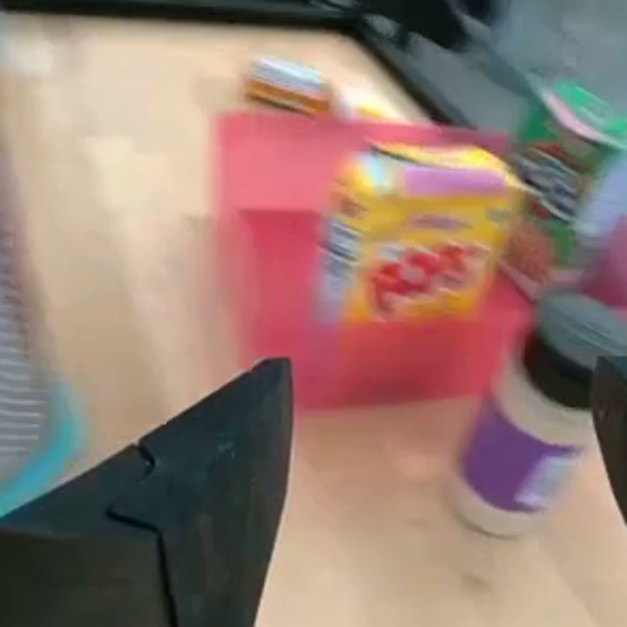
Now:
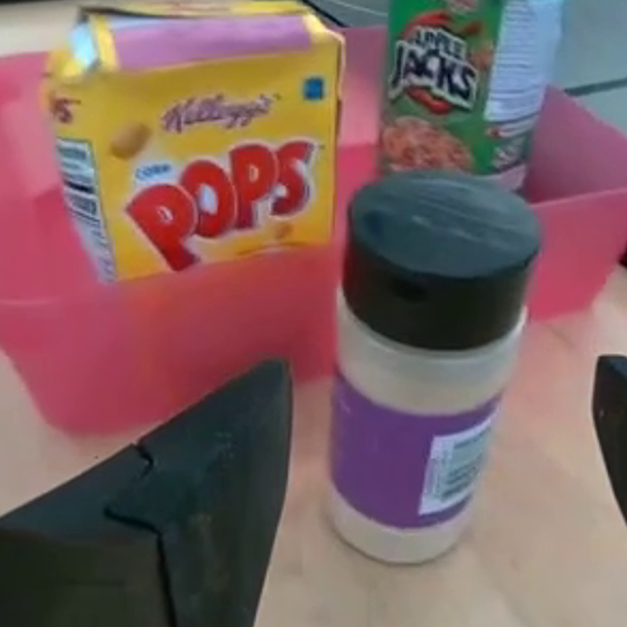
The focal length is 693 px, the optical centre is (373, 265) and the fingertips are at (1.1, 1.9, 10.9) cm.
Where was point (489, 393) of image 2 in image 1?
[584, 437]
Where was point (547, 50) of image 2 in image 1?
out of view
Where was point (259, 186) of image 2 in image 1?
[446, 270]
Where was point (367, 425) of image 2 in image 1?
[506, 440]
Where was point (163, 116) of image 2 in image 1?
[407, 222]
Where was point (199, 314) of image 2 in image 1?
[385, 345]
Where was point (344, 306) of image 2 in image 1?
[516, 367]
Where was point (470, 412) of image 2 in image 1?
[570, 447]
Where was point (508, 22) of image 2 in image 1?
[608, 170]
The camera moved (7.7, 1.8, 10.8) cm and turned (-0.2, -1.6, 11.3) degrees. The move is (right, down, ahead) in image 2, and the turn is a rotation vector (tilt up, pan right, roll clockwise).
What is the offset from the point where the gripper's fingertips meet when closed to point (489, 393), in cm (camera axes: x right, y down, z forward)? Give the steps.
Same point in image 1: (584, 437)
Lens distortion: small
Without the rotation = (584, 437) rotated by (0.2, 1.6, -11.3) degrees = (635, 389)
Shift in x = 635 - 489 = 146 px
Pixels from centre = 635 - 373 = 262 px
Depth = (focal length * move right - pixels from centre * move ahead) / shift = (693 * 7.7 - 262 * 10.8) / 146 = (5336.1 - 2829.6) / 146 = 2506.5 / 146 = 17.2 cm
Right of the camera = (x - centre x) * depth / focal length = (489 - 373) * 17.2 / 693 = 2.9 cm
Down from the camera = (y - centre y) * depth / focal length = (393 - 265) * 17.2 / 693 = 3.2 cm
Offset = (right, down, depth) - fingertips = (2.9, 3.2, 17.2) - (1.1, 1.9, 10.9) = (1.8, 1.3, 6.3) cm
Between the fingers? no
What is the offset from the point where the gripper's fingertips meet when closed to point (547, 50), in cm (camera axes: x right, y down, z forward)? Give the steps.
Same point in image 1: out of view, so can't triangulate
Depth by eye ≈ 29.8 cm
Right of the camera = (x - centre x) * depth / focal length = (547 - 373) * 29.8 / 693 = 7.5 cm
Down from the camera = (y - centre y) * depth / focal length = (50 - 265) * 29.8 / 693 = -9.2 cm
Offset = (right, down, depth) - fingertips = (7.5, -9.2, 29.8) - (1.1, 1.9, 10.9) = (6.4, -11.1, 18.9) cm
Between the fingers? no
